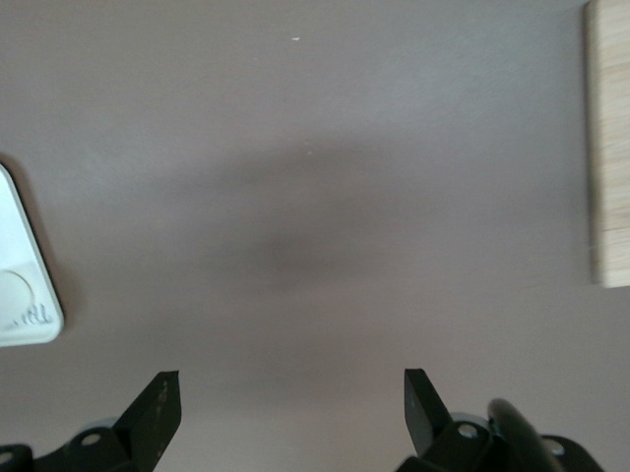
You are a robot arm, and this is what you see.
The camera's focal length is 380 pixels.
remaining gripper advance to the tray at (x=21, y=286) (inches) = 10.8
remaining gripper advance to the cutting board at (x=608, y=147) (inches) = 6.2
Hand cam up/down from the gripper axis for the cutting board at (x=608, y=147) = up
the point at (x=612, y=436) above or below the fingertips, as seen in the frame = below
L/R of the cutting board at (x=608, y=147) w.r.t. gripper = right
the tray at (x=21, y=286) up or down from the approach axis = down
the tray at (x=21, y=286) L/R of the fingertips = left
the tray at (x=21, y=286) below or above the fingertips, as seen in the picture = above
